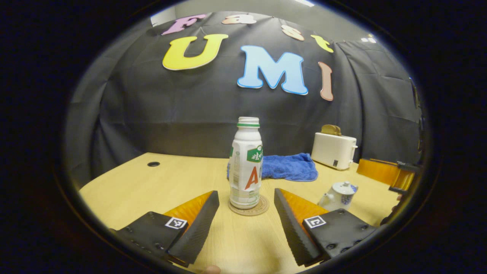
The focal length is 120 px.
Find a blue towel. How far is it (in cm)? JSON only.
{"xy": [293, 168], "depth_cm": 44.0}
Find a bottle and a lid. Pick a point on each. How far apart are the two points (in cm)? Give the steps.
Bottle: at (245, 154), depth ≈ 19.9 cm
Lid: at (245, 121), depth ≈ 19.9 cm
Gap across the image ≈ 6.3 cm
Depth gap = 19.9 - 19.9 = 0.0 cm
Straight-line distance = √(gap across the image² + depth gap²) = √(6.3² + 0.0²) = 6.3 cm
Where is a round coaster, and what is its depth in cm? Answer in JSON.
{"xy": [261, 207], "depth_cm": 23.1}
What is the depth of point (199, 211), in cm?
9.0
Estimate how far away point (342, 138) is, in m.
0.408
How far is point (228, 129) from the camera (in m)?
0.563
